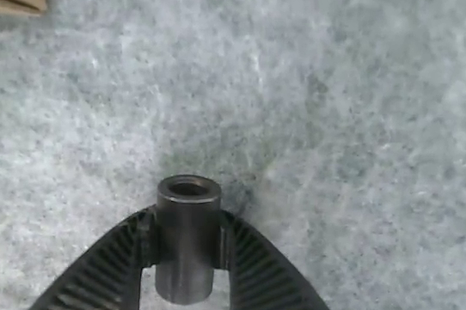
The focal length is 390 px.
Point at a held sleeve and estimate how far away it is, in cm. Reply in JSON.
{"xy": [186, 234], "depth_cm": 10.9}
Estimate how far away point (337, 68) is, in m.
0.119
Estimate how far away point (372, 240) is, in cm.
13.1
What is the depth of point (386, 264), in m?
0.133
